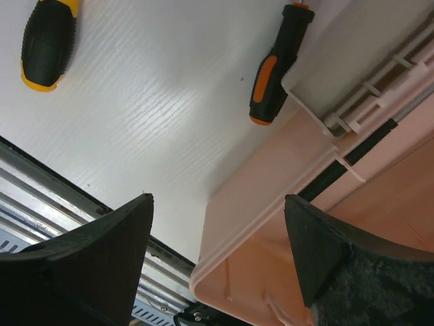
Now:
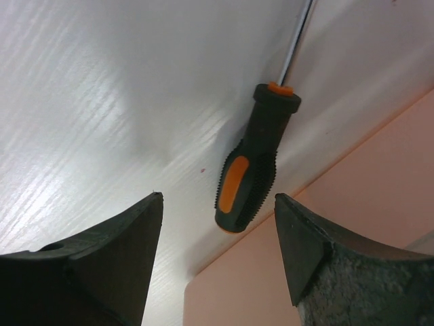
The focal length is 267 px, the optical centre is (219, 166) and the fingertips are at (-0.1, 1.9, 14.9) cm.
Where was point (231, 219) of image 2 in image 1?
[262, 106]
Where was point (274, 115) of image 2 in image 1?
[296, 22]
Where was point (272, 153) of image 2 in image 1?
[294, 53]
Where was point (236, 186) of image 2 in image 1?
[267, 77]
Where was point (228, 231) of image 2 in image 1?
[258, 120]
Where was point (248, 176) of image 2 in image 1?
[276, 69]
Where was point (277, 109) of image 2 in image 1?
[298, 17]
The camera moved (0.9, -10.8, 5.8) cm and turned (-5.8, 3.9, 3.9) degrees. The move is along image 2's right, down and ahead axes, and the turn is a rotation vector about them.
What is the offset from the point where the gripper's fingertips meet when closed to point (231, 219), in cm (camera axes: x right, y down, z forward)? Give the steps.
Same point in image 1: (262, 106)
Lens distortion: small
Corrected for the turn = (262, 106) rotated by (5.8, -3.9, -3.9) degrees = (239, 75)
Shift in y = 75 - 219 = -144 px
Pixels from centre = 75 - 166 = -91 px
Depth = (focal length × move down - pixels from centre × move ahead) / shift = (267 × (-10.8) - (-91) × 5.8) / (-144) = (-2883.6 - (-527.8)) / (-144) = -2355.8 / (-144) = 16.4 cm
Right of the camera = (x - centre x) × depth / focal length = (231 - 219) × 16.4 / 267 = 0.7 cm
Down from the camera = (y - centre y) × depth / focal length = (219 - 166) × 16.4 / 267 = 3.3 cm
From the fingertips = (right, down, depth) - fingertips = (0.7, 3.3, 16.4) - (-0.1, 1.9, 14.9) = (0.8, 1.4, 1.5) cm
Would closing now pinch that exact spot? no
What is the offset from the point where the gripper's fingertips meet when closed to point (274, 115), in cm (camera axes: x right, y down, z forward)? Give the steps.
Same point in image 1: (296, 22)
Lens distortion: small
Corrected for the turn = (296, 22) rotated by (5.8, -3.9, -3.9) degrees = (270, -17)
Shift in y = -17 - 115 = -132 px
Pixels from centre = -17 - 166 = -183 px
Depth = (focal length × move down - pixels from centre × move ahead) / shift = (267 × (-10.8) - (-183) × 5.8) / (-132) = (-2883.6 - (-1061.4)) / (-132) = -1822.2 / (-132) = 13.8 cm
Right of the camera = (x - centre x) × depth / focal length = (274 - 219) × 13.8 / 267 = 2.8 cm
Down from the camera = (y - centre y) × depth / focal length = (115 - 166) × 13.8 / 267 = -2.6 cm
From the fingertips = (right, down, depth) - fingertips = (2.8, -2.6, 13.8) - (-0.1, 1.9, 14.9) = (2.9, -4.5, -1.1) cm
Would closing now pinch that exact spot? no
